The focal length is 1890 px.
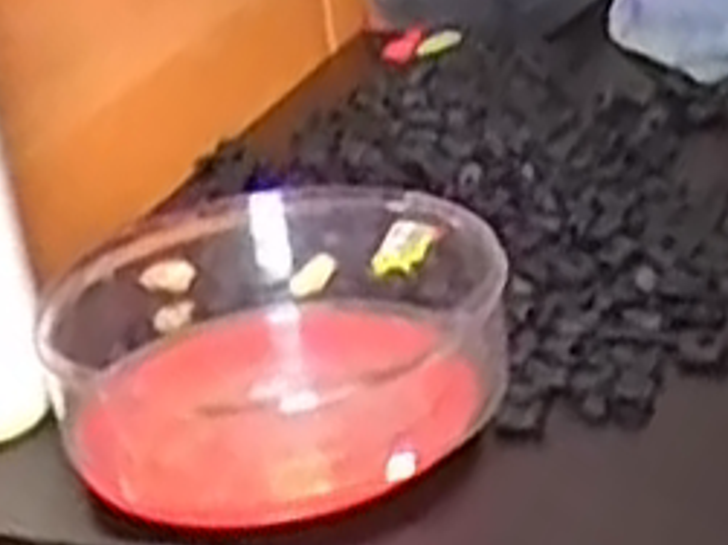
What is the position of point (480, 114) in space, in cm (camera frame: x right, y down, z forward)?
(6.8, -9.3, 110.7)

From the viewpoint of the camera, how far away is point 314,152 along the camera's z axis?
1.040 metres

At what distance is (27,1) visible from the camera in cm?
131.9

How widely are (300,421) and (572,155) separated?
267mm

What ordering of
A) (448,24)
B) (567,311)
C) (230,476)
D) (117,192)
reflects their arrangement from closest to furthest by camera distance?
(230,476), (567,311), (448,24), (117,192)

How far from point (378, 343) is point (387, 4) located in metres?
0.497

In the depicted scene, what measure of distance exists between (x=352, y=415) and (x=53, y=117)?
0.605 meters

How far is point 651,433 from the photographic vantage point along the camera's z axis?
813 millimetres

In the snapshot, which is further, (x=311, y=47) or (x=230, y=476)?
(x=311, y=47)

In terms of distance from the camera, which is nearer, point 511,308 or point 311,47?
point 511,308

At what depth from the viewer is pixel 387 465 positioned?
0.762m

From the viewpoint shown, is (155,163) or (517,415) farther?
(155,163)

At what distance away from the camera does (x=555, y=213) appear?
0.965 metres

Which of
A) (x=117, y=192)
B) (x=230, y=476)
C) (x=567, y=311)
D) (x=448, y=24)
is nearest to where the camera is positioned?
(x=230, y=476)

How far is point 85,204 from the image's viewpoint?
143.1cm

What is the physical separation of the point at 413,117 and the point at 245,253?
18.0cm

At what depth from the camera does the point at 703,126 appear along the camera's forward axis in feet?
3.563

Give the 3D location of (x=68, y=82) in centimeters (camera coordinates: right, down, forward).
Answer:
(-21.4, -13.7, 136.3)

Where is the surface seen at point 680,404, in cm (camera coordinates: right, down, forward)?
(13.9, 5.8, 83.1)

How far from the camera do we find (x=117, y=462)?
0.786 metres

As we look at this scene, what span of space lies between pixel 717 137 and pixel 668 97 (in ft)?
0.169

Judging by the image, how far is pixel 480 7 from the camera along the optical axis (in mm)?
1278

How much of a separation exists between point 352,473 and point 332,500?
2.8 centimetres
